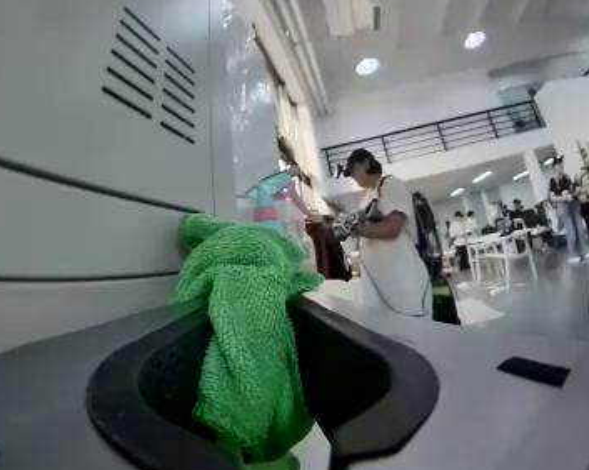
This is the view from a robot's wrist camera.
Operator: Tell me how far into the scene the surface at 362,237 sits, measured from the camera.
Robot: ~145.7 cm
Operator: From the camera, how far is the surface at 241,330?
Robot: ~9.5 cm
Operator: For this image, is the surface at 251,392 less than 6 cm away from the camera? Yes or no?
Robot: no
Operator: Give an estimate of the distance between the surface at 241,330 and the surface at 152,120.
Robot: ~10.3 cm
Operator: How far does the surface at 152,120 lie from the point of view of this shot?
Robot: ~10.1 cm
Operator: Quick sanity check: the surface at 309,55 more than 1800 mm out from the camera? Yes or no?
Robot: yes
